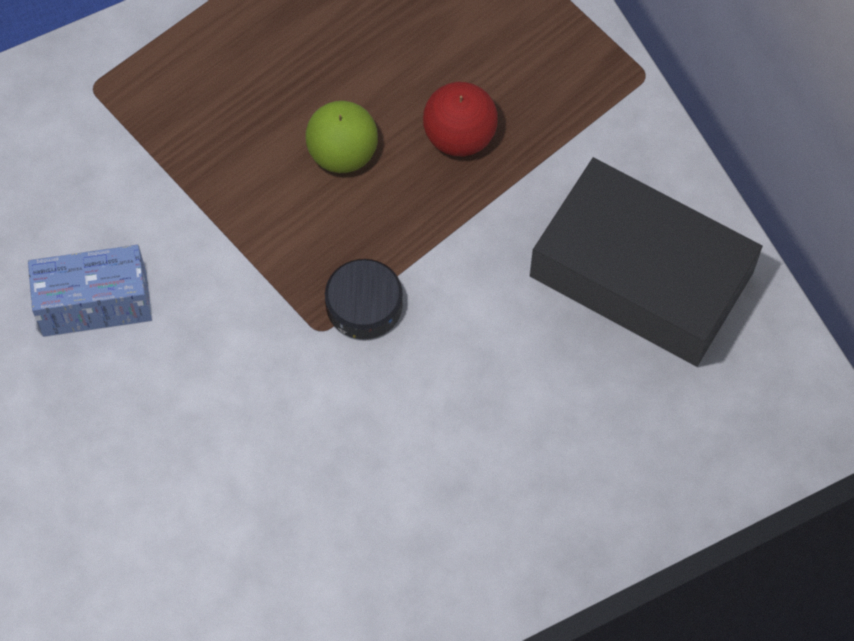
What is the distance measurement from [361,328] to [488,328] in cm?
14.3

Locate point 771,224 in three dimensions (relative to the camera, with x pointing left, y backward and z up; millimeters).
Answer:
(-448, -2598, 125)

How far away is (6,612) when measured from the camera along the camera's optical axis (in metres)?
2.06

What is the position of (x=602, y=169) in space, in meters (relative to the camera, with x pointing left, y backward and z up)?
(-0.193, -2.196, 0.166)

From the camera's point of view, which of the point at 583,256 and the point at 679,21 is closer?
the point at 583,256

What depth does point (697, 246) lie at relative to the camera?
84.93 inches

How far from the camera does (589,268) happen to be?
7.041 feet

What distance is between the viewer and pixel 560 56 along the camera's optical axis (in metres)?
2.33

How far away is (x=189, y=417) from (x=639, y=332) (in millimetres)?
497

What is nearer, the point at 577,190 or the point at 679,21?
the point at 577,190

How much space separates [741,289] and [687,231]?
0.304ft

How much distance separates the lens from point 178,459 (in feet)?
6.99

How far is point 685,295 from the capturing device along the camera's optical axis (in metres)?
2.13

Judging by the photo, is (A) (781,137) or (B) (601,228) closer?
(B) (601,228)

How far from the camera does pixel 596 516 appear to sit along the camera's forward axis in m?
2.10

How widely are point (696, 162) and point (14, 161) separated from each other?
0.78 meters

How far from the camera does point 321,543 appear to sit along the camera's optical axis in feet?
6.86
